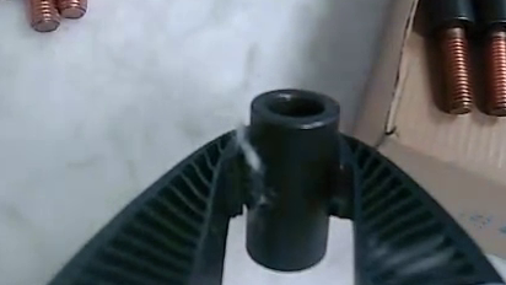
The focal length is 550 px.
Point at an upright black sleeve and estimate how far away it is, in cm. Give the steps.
Location: (291, 186)
Opposite edges: (292, 89), (295, 270)
Apparent size = sqrt((295 - 292)^2 + (270 - 89)^2) = 181 px
True size: about 4.2 cm
Depth = focal length * true size / apparent size = 550 * 4.2 / 181 = 12.8 cm
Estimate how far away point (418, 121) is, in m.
0.201
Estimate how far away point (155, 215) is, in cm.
10.1
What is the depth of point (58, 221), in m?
0.165
